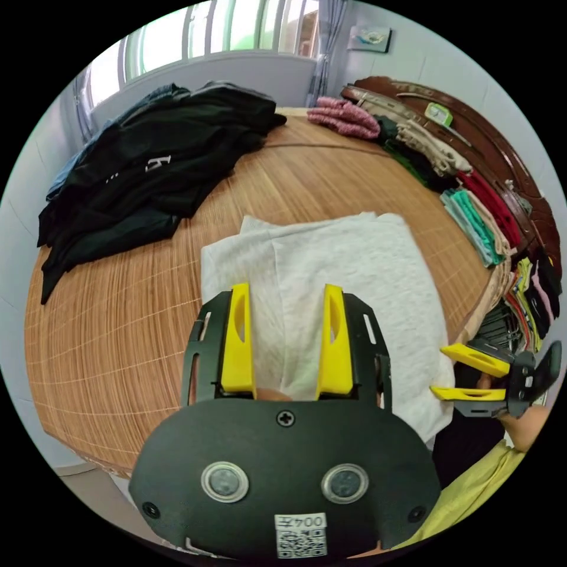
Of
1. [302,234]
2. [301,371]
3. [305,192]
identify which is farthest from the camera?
[305,192]

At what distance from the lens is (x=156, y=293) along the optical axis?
285 mm

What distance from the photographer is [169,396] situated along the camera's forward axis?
210mm

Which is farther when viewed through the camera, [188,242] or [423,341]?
[188,242]

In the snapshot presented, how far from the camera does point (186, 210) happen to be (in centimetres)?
36.0

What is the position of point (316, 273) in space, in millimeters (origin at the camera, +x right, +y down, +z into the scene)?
(58, -28, 294)

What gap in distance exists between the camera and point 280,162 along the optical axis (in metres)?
0.516

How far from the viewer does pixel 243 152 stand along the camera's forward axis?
20.40 inches

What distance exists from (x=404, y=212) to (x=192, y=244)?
0.685 metres

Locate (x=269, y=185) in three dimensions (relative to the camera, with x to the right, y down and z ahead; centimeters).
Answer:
(-4.6, -31.3, 44.9)

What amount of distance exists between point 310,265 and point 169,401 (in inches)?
13.86

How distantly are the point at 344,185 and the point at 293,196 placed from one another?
210 mm

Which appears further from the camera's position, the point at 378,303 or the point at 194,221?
the point at 194,221

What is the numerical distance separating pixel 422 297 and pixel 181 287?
0.502m

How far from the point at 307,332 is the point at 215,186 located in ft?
1.614

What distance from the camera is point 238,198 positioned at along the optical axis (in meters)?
0.417

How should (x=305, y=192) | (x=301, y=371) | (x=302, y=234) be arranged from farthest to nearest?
1. (x=305, y=192)
2. (x=302, y=234)
3. (x=301, y=371)

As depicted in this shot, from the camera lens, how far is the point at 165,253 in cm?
32.6

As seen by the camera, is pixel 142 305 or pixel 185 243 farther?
pixel 185 243

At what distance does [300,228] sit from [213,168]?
35.7cm

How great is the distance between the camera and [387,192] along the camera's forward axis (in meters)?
0.517

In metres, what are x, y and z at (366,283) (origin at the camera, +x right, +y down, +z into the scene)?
(0.153, -0.009, 0.290)

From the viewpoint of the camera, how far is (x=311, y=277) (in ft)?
0.946
